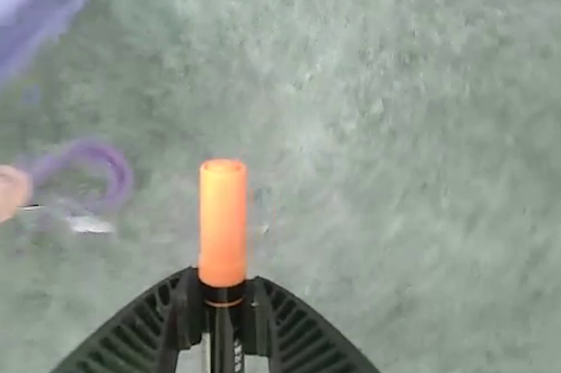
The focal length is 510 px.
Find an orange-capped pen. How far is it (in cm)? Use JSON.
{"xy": [222, 219], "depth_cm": 12.2}
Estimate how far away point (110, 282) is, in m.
0.254
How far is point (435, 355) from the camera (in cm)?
26.6
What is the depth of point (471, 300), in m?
0.262
